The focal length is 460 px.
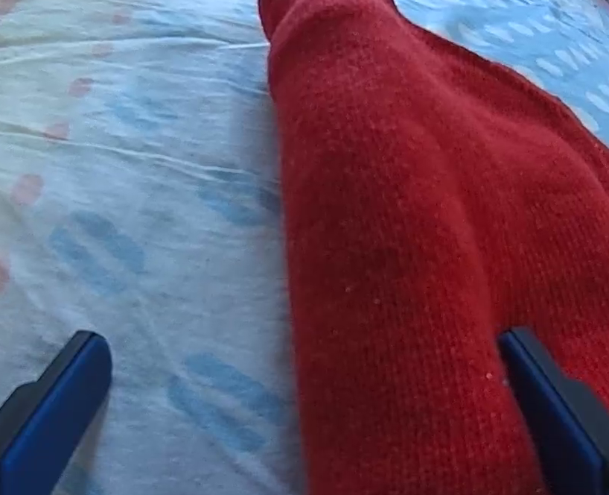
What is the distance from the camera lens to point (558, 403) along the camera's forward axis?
0.264ft

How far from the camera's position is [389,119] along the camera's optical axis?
11.7 centimetres

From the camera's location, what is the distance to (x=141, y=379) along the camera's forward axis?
0.359ft

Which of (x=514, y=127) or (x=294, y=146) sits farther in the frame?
(x=514, y=127)

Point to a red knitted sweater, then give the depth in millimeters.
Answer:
(431, 218), 103 millimeters

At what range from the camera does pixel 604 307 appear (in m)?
0.112

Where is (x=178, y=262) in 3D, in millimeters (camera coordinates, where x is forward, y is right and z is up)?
(132, -37, -5)

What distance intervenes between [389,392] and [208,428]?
5.1 cm

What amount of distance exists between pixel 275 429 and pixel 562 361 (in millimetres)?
79

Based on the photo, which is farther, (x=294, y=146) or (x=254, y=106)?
(x=254, y=106)

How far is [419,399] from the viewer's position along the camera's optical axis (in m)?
0.083

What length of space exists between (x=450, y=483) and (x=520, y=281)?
6.5 centimetres

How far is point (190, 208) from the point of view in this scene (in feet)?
0.474

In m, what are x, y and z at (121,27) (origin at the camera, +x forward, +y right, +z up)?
(0.195, -0.091, 0.108)

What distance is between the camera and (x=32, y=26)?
0.575ft

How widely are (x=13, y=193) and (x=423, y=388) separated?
0.130 m

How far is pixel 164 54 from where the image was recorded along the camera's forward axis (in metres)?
0.190

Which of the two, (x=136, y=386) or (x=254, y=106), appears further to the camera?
(x=254, y=106)
